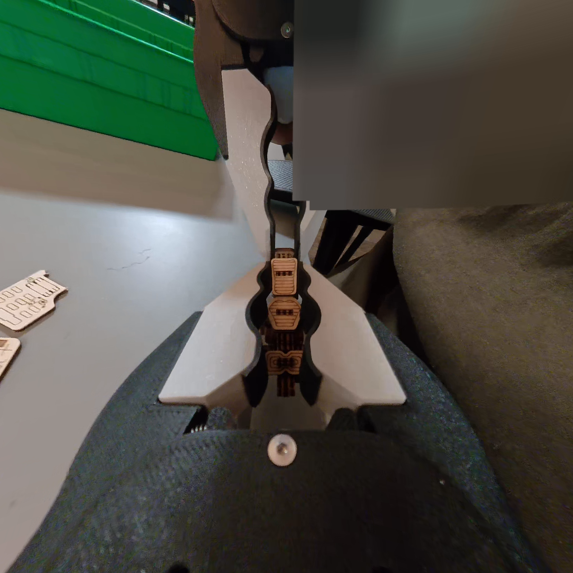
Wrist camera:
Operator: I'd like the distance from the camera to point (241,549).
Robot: 0.038 m
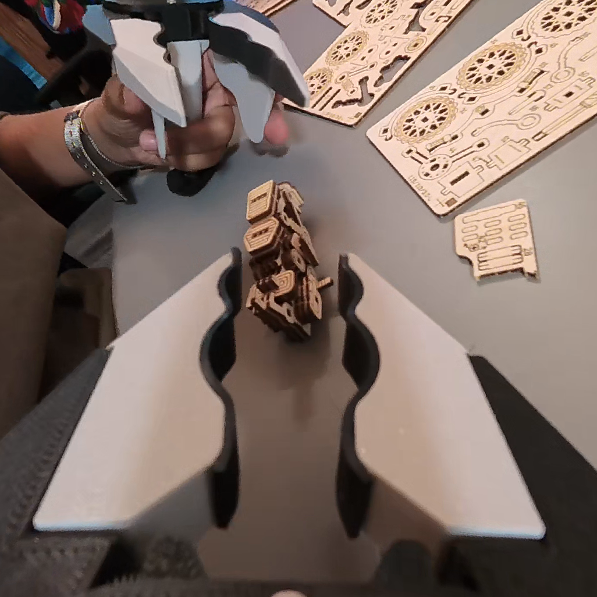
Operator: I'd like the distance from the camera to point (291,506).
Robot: 0.177 m
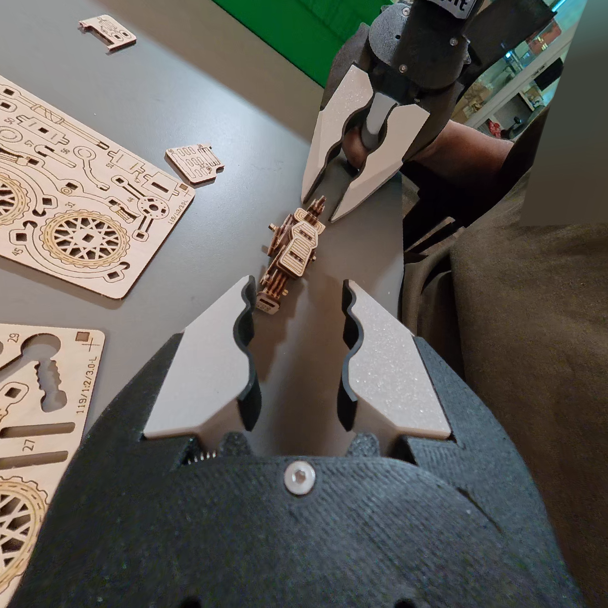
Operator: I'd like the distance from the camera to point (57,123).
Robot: 0.141 m
